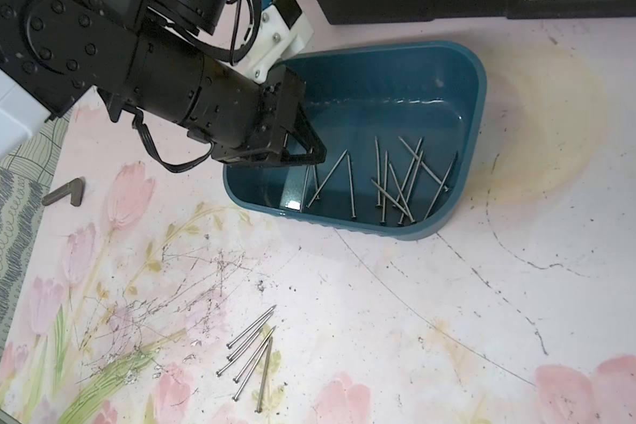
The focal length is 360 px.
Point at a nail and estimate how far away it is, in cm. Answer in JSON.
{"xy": [267, 313], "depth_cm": 40.9}
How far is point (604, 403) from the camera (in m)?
0.258
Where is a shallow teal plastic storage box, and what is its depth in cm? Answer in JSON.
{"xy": [404, 89], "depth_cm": 37.0}
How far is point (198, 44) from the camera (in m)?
0.265
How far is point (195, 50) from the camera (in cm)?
26.4
